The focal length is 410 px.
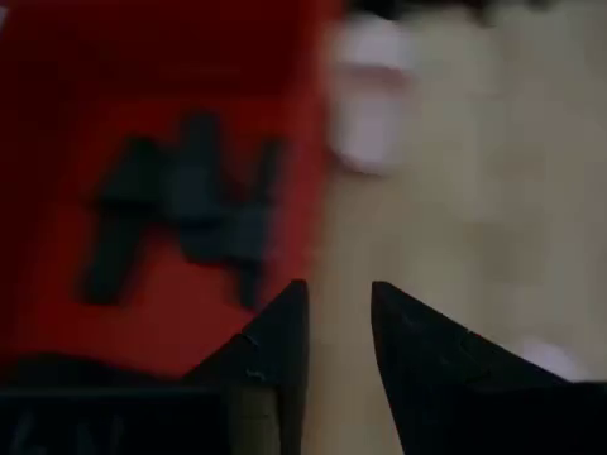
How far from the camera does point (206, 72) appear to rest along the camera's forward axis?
58.6cm

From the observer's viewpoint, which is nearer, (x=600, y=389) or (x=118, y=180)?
(x=600, y=389)

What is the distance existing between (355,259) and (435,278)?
3.86 inches

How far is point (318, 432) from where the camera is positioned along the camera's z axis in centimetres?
45.7

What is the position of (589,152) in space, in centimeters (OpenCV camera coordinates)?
(35.3, -9.3, 50.1)

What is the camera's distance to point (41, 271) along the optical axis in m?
0.573

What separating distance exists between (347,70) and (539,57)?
26.4cm

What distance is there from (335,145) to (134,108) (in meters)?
0.330

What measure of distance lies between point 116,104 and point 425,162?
486 millimetres

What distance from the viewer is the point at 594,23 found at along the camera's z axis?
0.561 meters

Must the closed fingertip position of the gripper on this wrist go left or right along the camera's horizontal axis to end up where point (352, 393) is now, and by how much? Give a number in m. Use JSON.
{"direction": "right", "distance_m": 0.045}

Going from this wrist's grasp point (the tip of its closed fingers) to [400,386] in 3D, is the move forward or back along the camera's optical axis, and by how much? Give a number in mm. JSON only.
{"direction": "back", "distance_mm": 25}

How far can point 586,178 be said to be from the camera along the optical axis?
0.491m

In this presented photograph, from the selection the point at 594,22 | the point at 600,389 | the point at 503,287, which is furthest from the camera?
the point at 594,22

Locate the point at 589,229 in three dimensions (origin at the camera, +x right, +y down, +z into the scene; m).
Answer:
(0.332, 0.002, 0.470)

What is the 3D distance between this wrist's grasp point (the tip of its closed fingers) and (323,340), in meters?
0.398

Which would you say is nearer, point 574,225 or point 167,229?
point 574,225

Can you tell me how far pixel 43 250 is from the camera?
0.579 metres

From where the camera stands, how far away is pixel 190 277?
547 mm

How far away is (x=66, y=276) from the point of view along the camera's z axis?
0.571m

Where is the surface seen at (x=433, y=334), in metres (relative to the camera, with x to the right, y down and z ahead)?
(0.023, 0.019, 0.073)

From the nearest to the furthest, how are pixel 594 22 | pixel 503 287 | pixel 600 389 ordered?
1. pixel 600 389
2. pixel 503 287
3. pixel 594 22

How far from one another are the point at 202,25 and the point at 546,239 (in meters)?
0.490

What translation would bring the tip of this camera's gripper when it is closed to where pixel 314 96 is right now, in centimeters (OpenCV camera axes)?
(-0.1, -14.1, 26.9)

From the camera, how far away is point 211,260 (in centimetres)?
52.9

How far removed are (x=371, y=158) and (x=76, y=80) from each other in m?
0.456
